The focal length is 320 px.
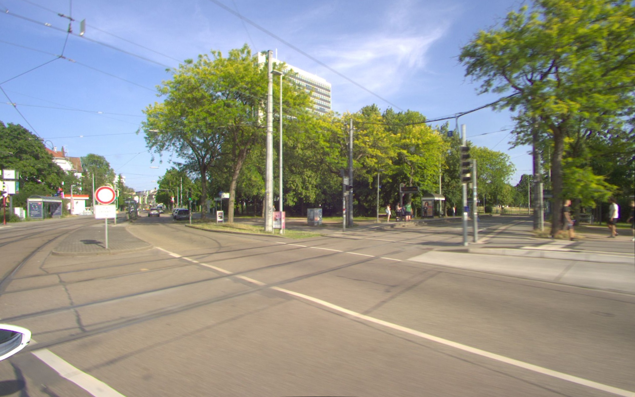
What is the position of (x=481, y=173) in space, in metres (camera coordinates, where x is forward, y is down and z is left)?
(64.08, -5.80, -32.31)

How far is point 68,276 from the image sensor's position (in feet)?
23.6

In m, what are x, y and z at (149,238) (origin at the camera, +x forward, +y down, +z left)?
(17.07, 1.70, 8.84)

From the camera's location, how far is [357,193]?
47.7 metres

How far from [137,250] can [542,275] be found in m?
11.9

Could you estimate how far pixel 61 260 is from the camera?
9.44m

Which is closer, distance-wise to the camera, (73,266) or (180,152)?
(73,266)

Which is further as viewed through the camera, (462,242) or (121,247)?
(462,242)

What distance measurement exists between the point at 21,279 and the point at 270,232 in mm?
12951

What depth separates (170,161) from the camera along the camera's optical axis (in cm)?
3824

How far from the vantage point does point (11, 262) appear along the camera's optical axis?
939 cm

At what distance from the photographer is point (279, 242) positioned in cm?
1507

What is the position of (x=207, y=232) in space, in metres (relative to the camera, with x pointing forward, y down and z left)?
(21.94, 1.83, 7.49)

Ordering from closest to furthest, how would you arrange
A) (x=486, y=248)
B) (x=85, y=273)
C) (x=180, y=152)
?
(x=85, y=273)
(x=486, y=248)
(x=180, y=152)

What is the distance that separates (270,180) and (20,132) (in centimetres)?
4848

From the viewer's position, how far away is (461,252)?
35.5 ft

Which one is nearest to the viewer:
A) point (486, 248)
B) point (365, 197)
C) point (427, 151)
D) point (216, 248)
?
point (486, 248)

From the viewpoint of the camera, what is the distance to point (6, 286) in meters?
6.41

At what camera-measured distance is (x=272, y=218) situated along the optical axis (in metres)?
20.9

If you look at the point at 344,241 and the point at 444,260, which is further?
the point at 344,241

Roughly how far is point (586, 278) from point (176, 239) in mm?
16282

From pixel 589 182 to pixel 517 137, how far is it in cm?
1508

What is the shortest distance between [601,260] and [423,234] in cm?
1170
